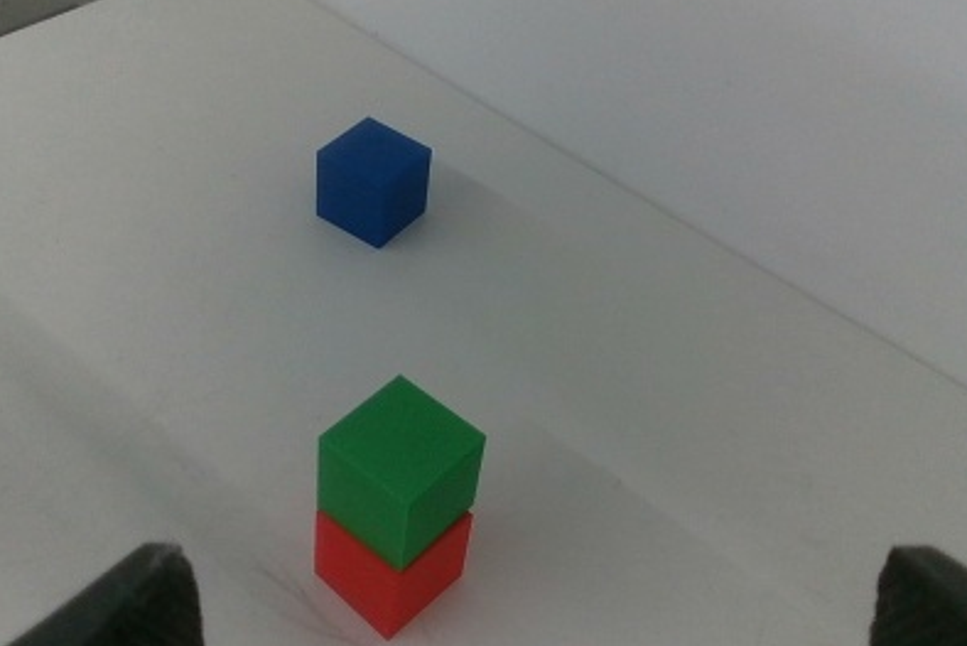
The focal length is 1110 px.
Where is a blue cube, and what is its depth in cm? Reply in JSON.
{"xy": [371, 180], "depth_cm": 67.1}
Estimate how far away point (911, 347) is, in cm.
69.8
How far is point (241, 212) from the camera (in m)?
0.713
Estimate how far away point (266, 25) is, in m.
0.867
